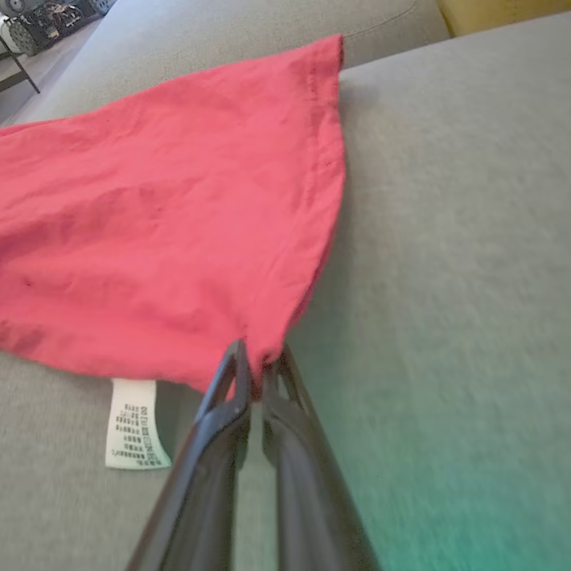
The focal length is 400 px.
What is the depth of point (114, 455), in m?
0.14
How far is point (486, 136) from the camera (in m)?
0.18
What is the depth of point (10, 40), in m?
2.73
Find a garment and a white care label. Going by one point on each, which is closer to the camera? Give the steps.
Garment: at (103, 242), depth ≈ 20.3 cm
White care label: at (135, 451), depth ≈ 13.7 cm
Compare the depths: 13.7 < 20.3
Closer to the camera: white care label
